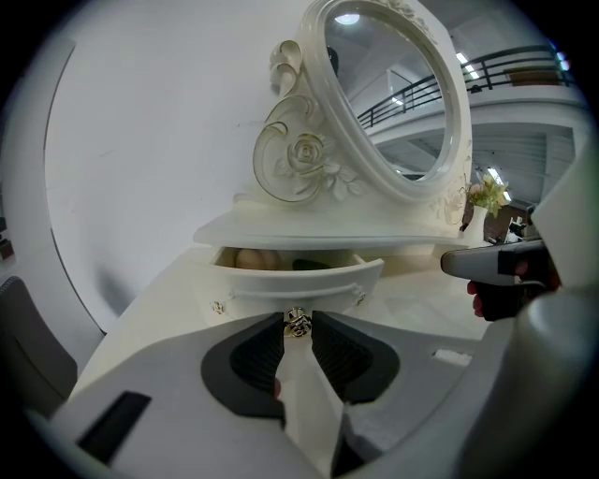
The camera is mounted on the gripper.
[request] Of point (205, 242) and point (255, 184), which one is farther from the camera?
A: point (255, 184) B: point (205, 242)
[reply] A
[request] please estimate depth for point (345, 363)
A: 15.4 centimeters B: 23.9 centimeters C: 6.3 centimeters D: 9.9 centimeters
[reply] C
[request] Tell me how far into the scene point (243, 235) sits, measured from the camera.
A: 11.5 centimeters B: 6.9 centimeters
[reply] A
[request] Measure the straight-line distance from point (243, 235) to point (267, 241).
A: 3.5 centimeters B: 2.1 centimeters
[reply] B
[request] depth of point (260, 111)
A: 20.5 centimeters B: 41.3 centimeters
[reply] A
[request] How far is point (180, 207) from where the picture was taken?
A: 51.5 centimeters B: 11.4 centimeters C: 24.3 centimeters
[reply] C
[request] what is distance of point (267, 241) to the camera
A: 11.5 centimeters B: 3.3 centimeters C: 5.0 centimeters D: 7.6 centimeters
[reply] A
